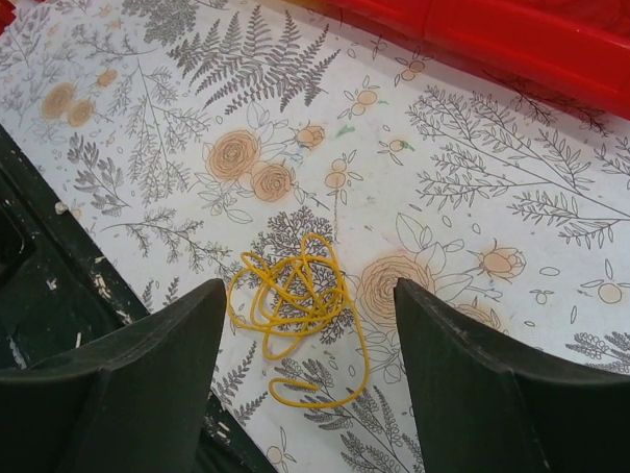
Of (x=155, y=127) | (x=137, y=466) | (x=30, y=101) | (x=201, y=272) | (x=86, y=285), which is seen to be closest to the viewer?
(x=137, y=466)

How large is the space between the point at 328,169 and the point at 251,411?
14.7 cm

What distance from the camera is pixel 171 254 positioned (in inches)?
10.67

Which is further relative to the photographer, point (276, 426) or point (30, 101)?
point (30, 101)

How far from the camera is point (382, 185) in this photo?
24.0cm

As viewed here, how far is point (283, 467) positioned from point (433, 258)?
0.13m

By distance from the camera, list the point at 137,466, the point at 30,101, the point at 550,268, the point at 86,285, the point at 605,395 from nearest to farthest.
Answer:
the point at 605,395, the point at 137,466, the point at 550,268, the point at 86,285, the point at 30,101

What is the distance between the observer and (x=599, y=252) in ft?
0.63

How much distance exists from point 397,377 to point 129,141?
0.27 metres

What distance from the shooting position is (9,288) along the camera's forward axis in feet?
1.03

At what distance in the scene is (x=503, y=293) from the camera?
19.9 cm

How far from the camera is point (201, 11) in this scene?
35.2 centimetres

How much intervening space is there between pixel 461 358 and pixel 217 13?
35.7cm

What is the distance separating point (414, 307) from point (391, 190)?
0.13 metres

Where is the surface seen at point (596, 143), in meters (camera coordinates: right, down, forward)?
(0.145, -0.048, 0.209)

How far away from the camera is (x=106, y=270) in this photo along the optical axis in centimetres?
30.1

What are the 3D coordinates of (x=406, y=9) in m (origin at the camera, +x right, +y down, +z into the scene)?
(0.053, -0.130, 0.233)

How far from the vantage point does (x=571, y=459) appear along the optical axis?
0.05 m

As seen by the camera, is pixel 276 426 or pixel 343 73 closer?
pixel 276 426

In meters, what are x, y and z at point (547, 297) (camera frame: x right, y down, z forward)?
(0.110, 0.029, 0.192)

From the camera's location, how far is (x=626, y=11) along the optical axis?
0.23 m

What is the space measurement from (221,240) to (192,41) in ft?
0.62

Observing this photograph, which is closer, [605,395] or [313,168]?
[605,395]
